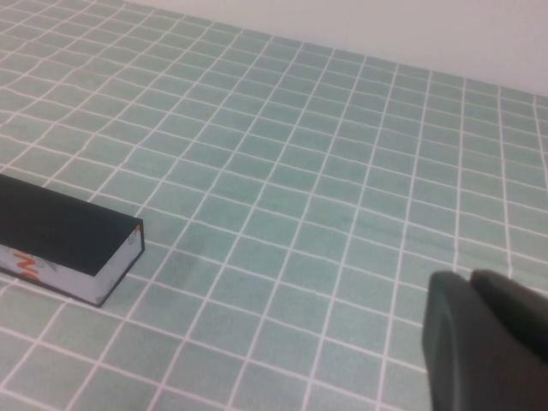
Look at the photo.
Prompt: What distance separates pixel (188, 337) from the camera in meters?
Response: 0.377

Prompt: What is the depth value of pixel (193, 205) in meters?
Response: 0.485

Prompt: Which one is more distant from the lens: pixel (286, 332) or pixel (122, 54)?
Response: pixel (122, 54)

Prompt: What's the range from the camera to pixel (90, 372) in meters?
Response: 0.350

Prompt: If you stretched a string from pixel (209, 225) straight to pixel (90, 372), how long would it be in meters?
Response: 0.166

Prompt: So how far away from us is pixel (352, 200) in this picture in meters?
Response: 0.514

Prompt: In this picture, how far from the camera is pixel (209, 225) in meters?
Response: 0.468

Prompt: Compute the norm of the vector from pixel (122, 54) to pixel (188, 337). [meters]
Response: 0.456

